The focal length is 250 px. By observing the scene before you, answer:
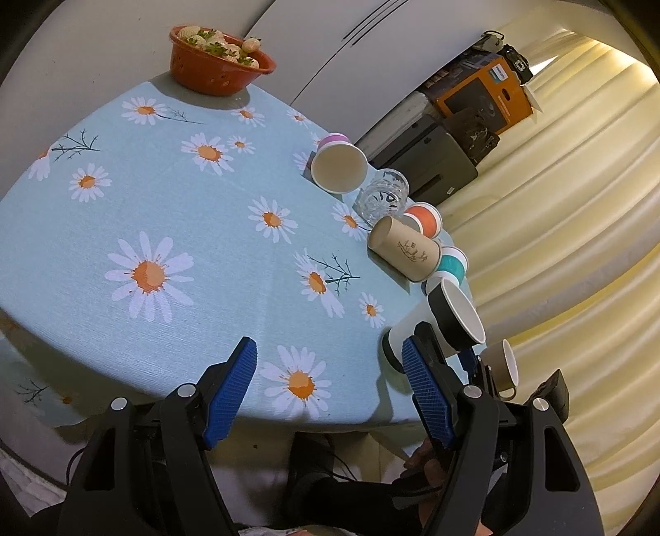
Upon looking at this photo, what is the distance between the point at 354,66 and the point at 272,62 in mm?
1212

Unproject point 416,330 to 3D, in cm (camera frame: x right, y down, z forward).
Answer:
(7.9, 5.1, 22.2)

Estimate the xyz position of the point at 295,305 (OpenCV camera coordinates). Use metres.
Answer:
(-0.030, 0.025, 0.213)

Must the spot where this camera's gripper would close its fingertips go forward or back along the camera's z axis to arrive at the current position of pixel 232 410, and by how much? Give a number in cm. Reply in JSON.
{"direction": "back", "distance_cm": 4.9}

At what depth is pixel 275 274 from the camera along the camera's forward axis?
215 millimetres

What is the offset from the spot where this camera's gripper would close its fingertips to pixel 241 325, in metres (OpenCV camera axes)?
(-0.063, 0.001, 0.040)

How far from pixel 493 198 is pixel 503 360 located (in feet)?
3.458

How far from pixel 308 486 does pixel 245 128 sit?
673mm

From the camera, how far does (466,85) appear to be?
0.925 metres

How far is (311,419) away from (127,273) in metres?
0.166

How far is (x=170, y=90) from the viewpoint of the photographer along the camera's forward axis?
221mm

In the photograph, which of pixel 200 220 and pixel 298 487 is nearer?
pixel 200 220

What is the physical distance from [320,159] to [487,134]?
4.081ft

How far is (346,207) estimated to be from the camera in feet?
1.168

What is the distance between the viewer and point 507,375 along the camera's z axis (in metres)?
0.346

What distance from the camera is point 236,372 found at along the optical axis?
91 mm

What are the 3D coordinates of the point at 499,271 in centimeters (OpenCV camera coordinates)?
(75.8, -2.2, 96.6)

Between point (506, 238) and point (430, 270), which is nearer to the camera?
point (430, 270)

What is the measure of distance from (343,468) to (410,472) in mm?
503

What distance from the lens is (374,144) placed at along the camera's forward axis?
4.702ft

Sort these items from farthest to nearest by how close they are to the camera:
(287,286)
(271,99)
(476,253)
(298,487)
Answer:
(476,253) > (298,487) > (271,99) > (287,286)

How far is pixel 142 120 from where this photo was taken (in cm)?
17.6

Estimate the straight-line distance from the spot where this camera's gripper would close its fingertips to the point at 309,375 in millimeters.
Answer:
73

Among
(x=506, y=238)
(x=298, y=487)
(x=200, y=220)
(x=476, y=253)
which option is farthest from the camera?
(x=476, y=253)

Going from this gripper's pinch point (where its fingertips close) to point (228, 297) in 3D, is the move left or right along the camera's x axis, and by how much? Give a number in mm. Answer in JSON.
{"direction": "left", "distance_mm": 74}

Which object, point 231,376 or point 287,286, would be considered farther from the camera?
point 287,286

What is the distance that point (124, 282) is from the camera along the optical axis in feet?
0.405
